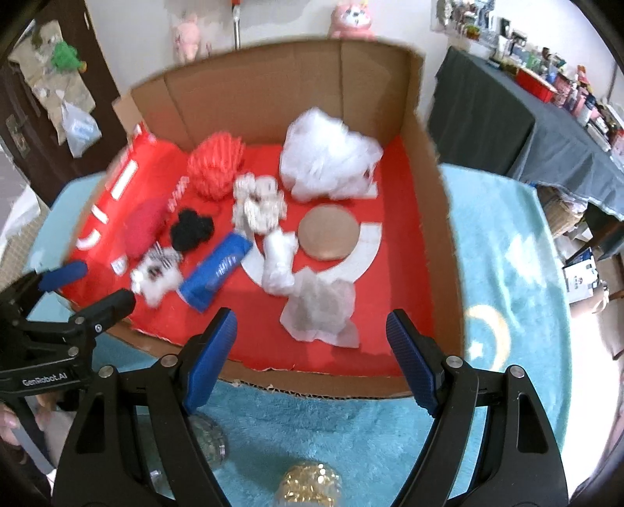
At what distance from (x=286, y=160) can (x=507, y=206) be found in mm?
269

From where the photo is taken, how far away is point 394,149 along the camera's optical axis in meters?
0.248

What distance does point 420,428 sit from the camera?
0.420 ft

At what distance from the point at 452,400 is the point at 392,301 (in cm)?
12.8

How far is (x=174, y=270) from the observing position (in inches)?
7.66

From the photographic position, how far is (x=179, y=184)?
0.276 metres

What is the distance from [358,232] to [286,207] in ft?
0.242

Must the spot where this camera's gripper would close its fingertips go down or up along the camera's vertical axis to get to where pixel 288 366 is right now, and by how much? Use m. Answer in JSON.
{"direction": "down", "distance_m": 0.047}

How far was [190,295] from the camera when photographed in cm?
17.6

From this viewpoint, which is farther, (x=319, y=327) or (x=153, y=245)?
(x=153, y=245)

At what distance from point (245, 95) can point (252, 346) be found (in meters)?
0.258

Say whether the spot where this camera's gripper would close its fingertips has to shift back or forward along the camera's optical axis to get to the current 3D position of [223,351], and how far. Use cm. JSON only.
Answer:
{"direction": "back", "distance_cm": 3.7}

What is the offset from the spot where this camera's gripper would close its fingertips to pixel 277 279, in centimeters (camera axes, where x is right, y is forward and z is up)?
(-2.6, 4.8, 1.4)

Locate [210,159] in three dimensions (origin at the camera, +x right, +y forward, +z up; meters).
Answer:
(-0.101, 0.219, 0.091)

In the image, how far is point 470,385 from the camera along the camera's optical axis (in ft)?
0.180

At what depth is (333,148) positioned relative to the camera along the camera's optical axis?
190mm

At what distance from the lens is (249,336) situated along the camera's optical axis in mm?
174

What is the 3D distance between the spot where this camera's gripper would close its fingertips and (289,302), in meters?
0.055

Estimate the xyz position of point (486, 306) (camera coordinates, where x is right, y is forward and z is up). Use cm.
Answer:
(15.8, 16.9, -5.1)

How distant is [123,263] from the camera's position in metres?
0.214

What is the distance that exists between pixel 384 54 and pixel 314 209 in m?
0.173

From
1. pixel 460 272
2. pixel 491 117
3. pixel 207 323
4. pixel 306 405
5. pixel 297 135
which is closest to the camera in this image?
pixel 460 272

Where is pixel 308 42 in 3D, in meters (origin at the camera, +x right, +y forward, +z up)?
(-0.001, 0.169, 0.199)

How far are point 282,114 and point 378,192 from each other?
0.469ft

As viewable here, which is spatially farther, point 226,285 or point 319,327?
point 226,285

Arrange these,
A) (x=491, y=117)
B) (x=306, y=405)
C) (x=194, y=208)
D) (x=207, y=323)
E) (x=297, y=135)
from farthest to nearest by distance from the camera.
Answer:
(x=491, y=117) → (x=194, y=208) → (x=297, y=135) → (x=207, y=323) → (x=306, y=405)

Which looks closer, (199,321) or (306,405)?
(306,405)
